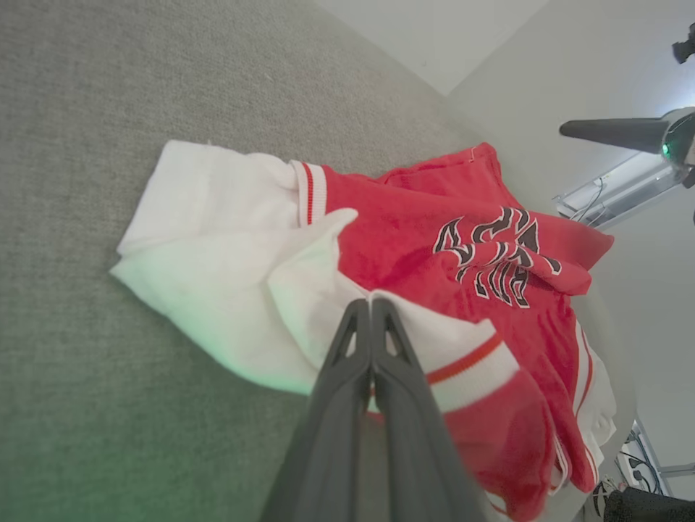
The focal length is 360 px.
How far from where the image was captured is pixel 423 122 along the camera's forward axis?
0.947ft

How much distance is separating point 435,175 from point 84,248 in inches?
8.31

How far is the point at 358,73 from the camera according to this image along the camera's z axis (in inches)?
9.95

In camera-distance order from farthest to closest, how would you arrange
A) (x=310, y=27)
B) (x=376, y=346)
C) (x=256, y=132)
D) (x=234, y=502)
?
(x=310, y=27) → (x=256, y=132) → (x=234, y=502) → (x=376, y=346)

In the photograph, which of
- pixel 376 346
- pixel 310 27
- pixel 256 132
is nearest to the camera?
pixel 376 346

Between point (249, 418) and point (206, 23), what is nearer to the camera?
point (249, 418)

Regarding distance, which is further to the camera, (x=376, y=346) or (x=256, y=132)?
(x=256, y=132)

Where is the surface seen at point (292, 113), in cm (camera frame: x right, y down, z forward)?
(-2.9, -7.7, 18.5)

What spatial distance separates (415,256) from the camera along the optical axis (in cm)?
19.7

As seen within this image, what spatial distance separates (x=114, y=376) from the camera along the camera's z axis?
10.2cm

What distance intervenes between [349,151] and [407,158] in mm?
59

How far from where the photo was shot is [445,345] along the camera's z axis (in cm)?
10.1

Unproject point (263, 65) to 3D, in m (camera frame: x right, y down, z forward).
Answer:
(-0.045, -0.104, 0.188)

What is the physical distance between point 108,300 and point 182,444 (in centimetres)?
4.7

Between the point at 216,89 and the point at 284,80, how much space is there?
0.05 metres

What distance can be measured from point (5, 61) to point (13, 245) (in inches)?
2.49

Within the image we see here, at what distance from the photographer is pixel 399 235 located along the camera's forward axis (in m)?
0.19

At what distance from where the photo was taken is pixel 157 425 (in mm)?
104

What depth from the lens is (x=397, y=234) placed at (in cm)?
19.2

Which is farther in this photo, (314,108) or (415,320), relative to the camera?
(314,108)

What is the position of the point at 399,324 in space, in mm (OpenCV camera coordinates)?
(13, 15, 87)

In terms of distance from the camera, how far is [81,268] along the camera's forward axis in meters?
0.10

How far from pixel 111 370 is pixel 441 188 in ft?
0.71
